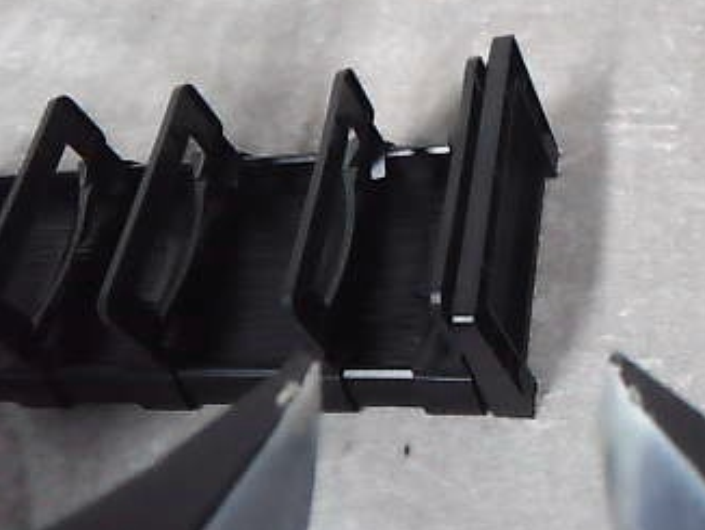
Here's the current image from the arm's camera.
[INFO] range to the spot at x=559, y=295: 37.7 centimeters
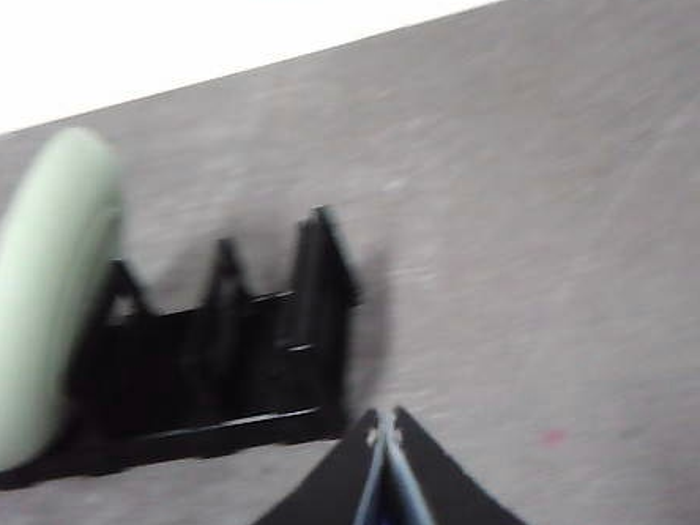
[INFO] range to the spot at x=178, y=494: 41.0 centimeters
